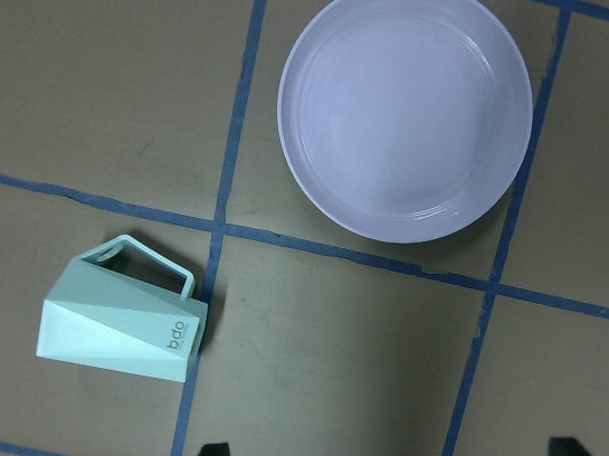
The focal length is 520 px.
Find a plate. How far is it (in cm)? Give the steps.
Pixel: (406, 91)
Opposite edges: (277, 119), (531, 119)
Span in the image = 531 - 277 = 254 px
Physical span ≈ 19.9 cm
Distance from the camera = focal length * physical span / span in the image = 520 * 19.9 / 254 = 40.7 cm
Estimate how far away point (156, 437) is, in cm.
47.0
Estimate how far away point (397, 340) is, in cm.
46.1
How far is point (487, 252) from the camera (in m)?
0.450
